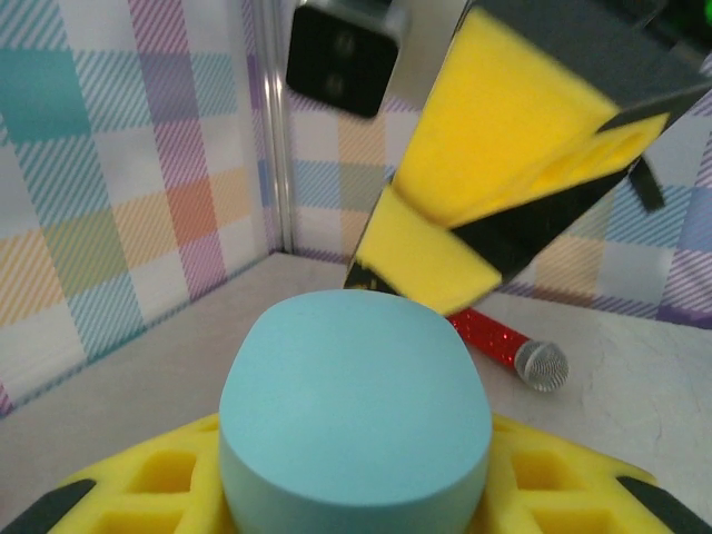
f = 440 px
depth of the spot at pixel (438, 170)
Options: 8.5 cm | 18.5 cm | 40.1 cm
8.5 cm
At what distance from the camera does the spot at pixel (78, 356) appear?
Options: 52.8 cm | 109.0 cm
52.8 cm
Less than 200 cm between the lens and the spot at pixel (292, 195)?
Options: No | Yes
Yes
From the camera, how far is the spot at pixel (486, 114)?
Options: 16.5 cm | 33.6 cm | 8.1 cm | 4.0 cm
8.1 cm
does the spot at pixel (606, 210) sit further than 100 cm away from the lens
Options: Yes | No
No
